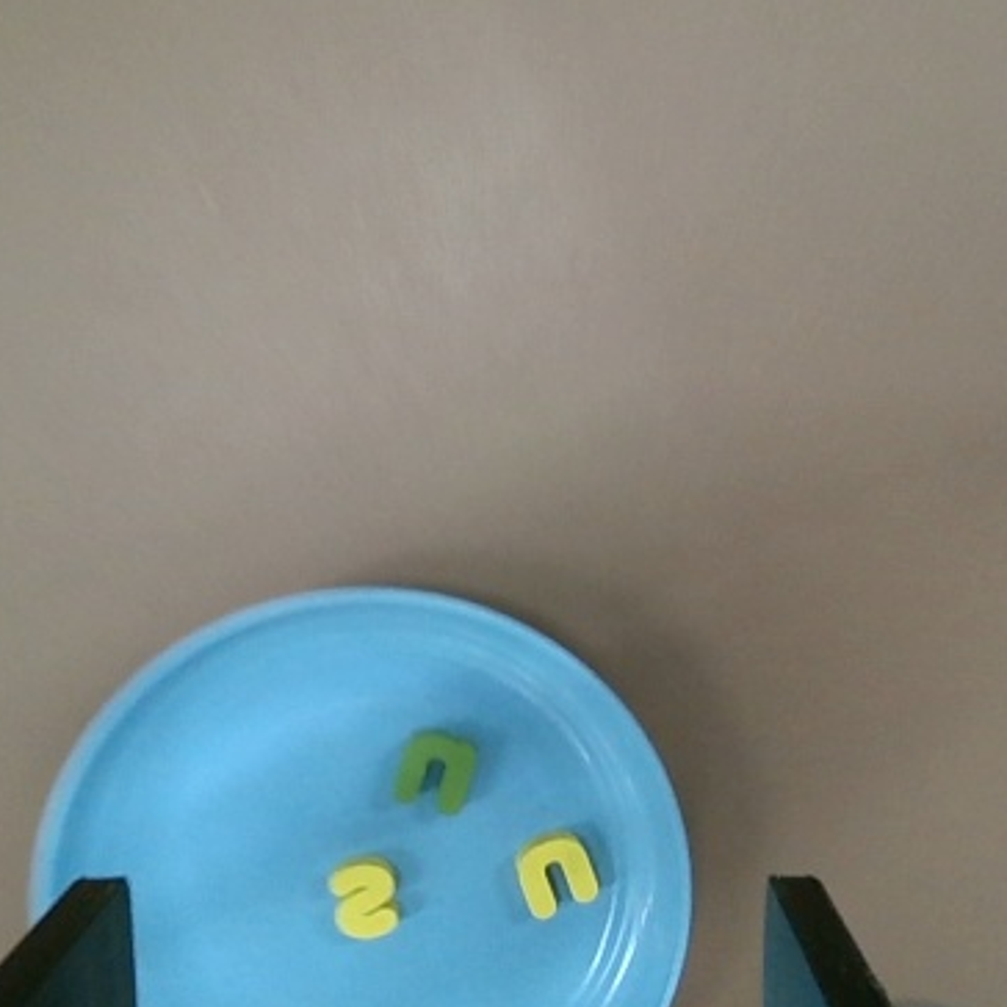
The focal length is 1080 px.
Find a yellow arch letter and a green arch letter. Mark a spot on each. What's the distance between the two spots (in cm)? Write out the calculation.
Yellow arch letter: at (562, 858), depth ≈ 34.2 cm
Green arch letter: at (435, 748), depth ≈ 33.8 cm
Gap in the image plane ≈ 5.4 cm
Depth gap = 34.2 − 33.8 = 0.4 cm
Total distance = √(gap in the image plane² + depth gap²) = √(5.4² + 0.4²) = 5.4 cm
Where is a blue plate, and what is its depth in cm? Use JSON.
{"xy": [192, 759], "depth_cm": 33.6}
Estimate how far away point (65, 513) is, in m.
0.333
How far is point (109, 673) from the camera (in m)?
0.339
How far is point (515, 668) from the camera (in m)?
0.336
